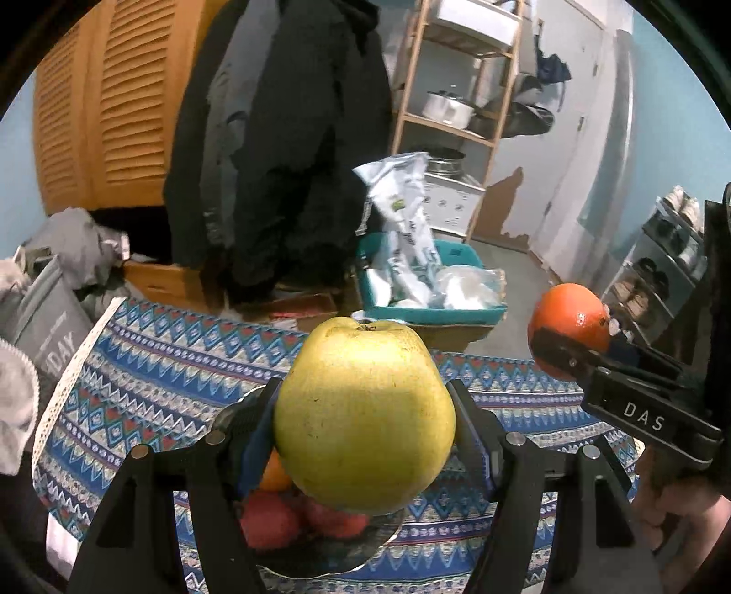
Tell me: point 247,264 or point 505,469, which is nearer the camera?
Point 505,469.
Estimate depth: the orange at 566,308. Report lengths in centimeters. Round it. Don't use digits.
Fourteen centimetres.
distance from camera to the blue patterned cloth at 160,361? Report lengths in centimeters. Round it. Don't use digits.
Thirty-five centimetres.
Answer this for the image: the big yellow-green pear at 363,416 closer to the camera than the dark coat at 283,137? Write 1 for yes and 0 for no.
1
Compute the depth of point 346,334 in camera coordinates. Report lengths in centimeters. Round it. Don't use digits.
Ten centimetres.
